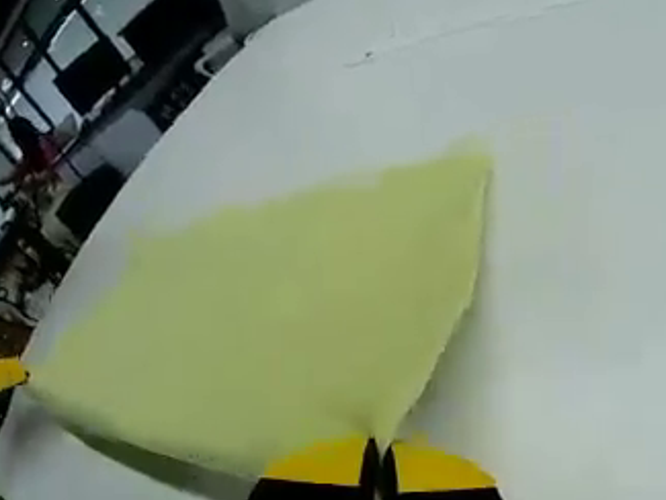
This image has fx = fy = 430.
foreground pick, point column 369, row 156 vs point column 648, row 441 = point column 648, row 441
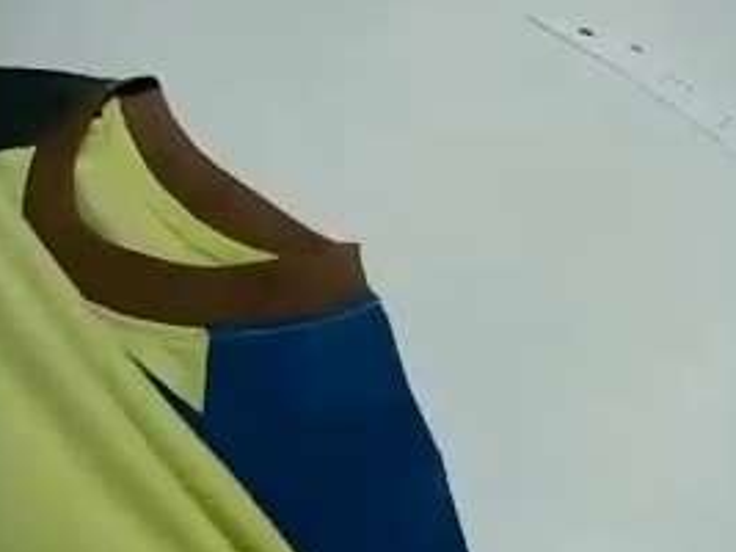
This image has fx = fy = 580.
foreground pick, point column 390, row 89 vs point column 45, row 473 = point column 45, row 473
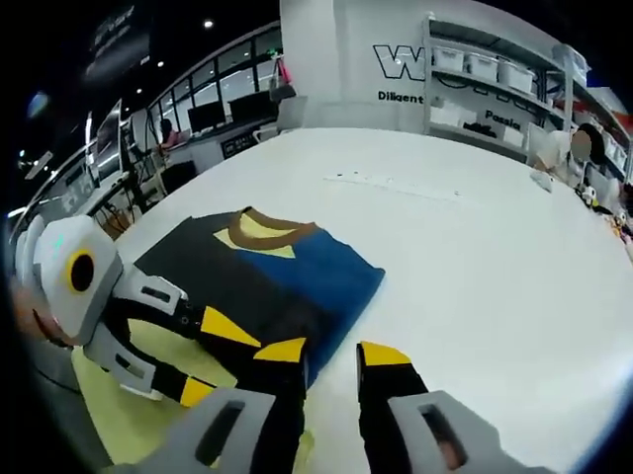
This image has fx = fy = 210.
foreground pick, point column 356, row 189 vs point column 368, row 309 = point column 368, row 309
